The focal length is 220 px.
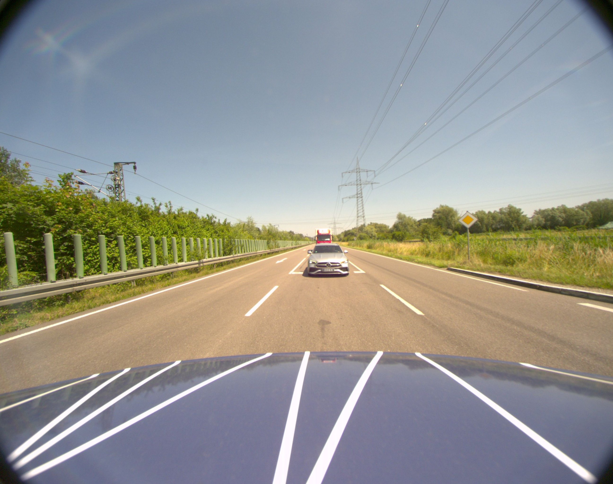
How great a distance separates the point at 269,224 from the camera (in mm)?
49962

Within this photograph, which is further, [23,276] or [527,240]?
[527,240]

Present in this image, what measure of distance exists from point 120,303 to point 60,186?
6.73 m

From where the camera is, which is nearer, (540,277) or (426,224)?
(540,277)

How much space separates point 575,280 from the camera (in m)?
6.26

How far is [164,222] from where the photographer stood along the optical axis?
565 inches

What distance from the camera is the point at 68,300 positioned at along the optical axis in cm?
556

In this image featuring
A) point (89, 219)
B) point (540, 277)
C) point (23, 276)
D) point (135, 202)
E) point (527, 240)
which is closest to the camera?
point (540, 277)

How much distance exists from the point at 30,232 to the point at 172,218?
8262 millimetres

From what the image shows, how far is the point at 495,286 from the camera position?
7410 millimetres

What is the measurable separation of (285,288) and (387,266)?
823 centimetres

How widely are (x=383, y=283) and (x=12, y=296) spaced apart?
388 inches

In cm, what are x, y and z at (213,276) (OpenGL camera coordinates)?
(-491, -166, -1126)

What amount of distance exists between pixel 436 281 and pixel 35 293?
1162 cm

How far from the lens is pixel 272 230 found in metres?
41.7

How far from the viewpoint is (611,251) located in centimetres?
768

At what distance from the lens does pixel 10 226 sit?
7242 mm

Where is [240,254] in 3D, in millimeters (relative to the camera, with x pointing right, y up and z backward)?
(-5570, -867, -17933)

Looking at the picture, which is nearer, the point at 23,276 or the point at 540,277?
the point at 540,277

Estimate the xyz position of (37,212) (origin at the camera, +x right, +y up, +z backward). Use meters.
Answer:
(-8.84, 1.05, -7.05)

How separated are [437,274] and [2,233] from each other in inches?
650

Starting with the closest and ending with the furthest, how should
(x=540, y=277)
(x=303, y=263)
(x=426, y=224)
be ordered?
1. (x=540, y=277)
2. (x=303, y=263)
3. (x=426, y=224)

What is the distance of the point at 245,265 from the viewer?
15.8 meters
